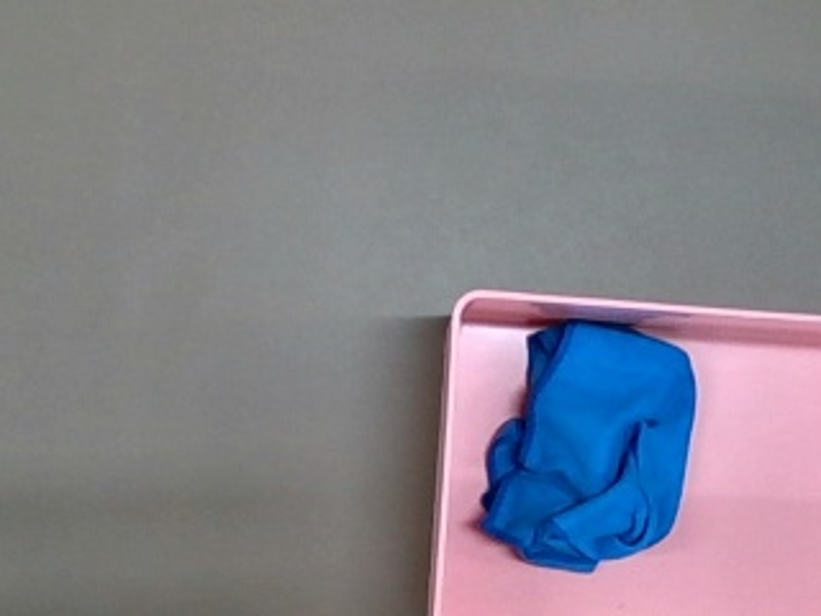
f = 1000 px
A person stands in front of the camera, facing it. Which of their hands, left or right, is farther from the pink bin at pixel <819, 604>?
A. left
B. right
B
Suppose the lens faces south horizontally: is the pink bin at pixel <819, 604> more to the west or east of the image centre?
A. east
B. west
B
